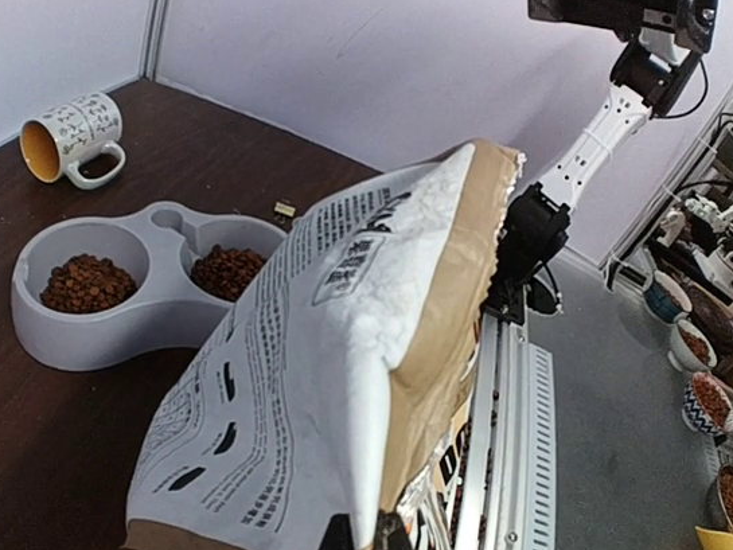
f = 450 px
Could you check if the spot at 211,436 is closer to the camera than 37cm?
yep
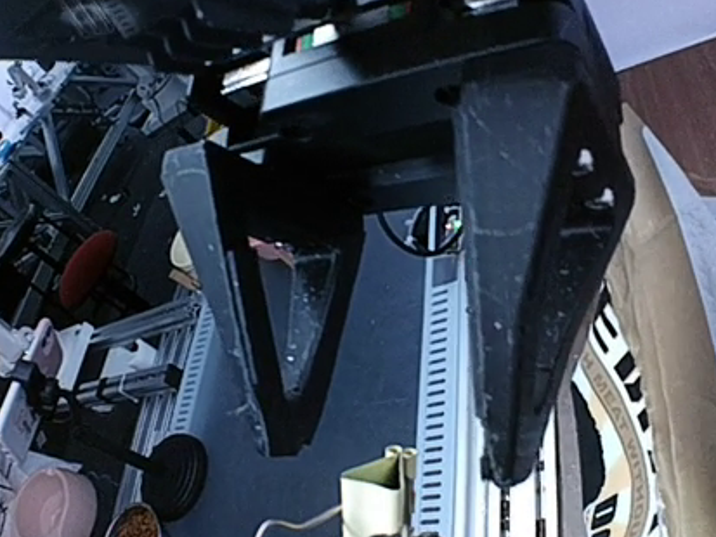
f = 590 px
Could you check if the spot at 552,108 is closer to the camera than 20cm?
yep
